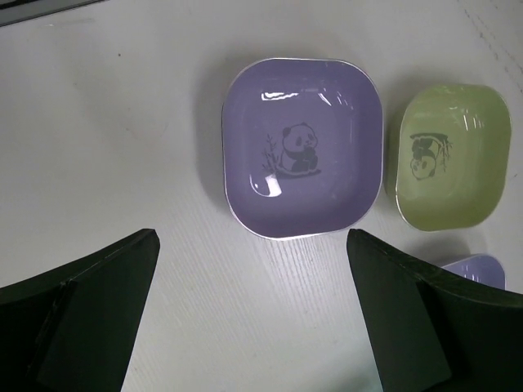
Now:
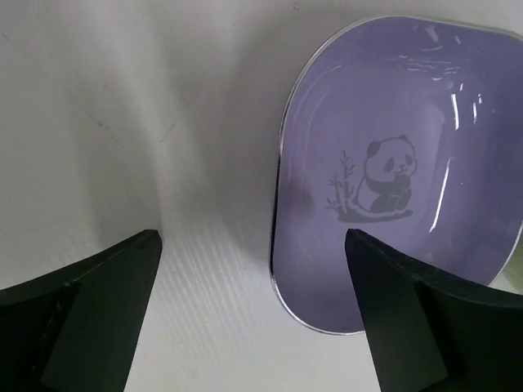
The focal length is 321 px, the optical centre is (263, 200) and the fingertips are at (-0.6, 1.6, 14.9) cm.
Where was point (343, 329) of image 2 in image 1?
[283, 236]
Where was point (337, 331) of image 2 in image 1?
[280, 238]
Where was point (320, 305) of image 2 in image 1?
[268, 224]
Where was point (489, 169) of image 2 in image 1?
[357, 137]
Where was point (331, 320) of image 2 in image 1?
[276, 232]
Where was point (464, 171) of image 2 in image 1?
[346, 141]
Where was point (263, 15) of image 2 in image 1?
[209, 64]
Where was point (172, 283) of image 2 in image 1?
[173, 222]
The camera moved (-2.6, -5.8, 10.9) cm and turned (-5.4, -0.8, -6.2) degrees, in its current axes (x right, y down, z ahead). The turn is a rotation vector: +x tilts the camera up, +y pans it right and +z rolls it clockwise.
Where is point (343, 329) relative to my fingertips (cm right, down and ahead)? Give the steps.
Match in image 1: (283, 236)
Lens distortion: small
With the camera's turn undone = (283, 236) rotated by (5.4, 0.8, 6.2) degrees = (285, 208)
Shift in y = 208 - 329 = -121 px
Pixels from centre = 208 - 200 = 8 px
Depth = (focal length × move down - pixels from centre × move ahead) / shift = (321 × (-5.8) - 8 × 10.9) / (-121) = (-1861.8 - 87.2) / (-121) = -1949 / (-121) = 16.1 cm
Right of the camera = (x - centre x) × depth / focal length = (343 - 263) × 16.1 / 321 = 4.0 cm
Down from the camera = (y - centre y) × depth / focal length = (329 - 200) × 16.1 / 321 = 6.5 cm
Offset = (right, down, depth) - fingertips = (4.0, 6.5, 16.1) - (-0.6, 1.6, 14.9) = (4.6, 4.9, 1.2) cm
Is that point where the fingertips would close? no
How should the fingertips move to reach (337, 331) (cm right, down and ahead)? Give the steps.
Match in image 1: (280, 238)
Lens distortion: small
With the camera's turn undone = (280, 238) rotated by (5.4, 0.8, 6.2) degrees = (282, 209)
Shift in y = 209 - 331 = -122 px
Pixels from centre = 209 - 200 = 9 px
Depth = (focal length × move down - pixels from centre × move ahead) / shift = (321 × (-5.8) - 9 × 10.9) / (-122) = (-1861.8 - 98.1) / (-122) = -1959.9 / (-122) = 16.1 cm
Right of the camera = (x - centre x) × depth / focal length = (337 - 263) × 16.1 / 321 = 3.7 cm
Down from the camera = (y - centre y) × depth / focal length = (331 - 200) × 16.1 / 321 = 6.6 cm
Offset = (right, down, depth) - fingertips = (3.7, 6.6, 16.1) - (-0.6, 1.6, 14.9) = (4.3, 5.0, 1.2) cm
Is that point where the fingertips would close? no
